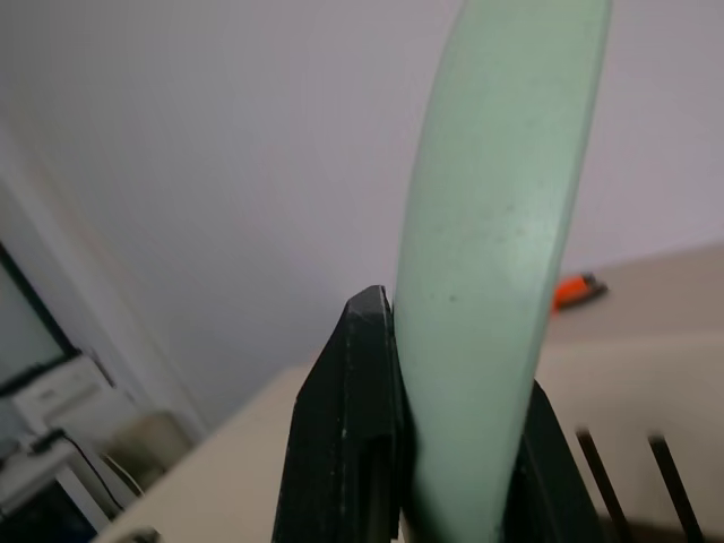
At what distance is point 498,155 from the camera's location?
0.057 meters

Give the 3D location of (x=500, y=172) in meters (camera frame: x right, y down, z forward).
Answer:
(0.018, -0.013, 0.056)

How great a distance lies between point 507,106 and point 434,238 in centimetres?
1.9

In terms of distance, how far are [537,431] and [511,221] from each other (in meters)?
0.029

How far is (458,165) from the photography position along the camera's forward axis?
0.198 feet

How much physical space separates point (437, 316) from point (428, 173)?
0.021 metres

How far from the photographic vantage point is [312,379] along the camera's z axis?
0.066m

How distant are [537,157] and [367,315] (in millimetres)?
36

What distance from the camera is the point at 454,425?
5.7cm

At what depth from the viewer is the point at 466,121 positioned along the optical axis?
61mm

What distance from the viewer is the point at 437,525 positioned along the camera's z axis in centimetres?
5.9

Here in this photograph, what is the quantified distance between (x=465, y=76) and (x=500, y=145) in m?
0.014

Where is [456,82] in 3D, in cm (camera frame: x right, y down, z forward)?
(1.5, -2.8, 6.5)

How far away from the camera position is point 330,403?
6.1 centimetres

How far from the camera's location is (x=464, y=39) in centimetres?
6.6

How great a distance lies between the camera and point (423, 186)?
65 mm

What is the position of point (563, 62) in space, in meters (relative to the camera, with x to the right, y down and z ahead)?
(0.026, -0.026, 0.055)
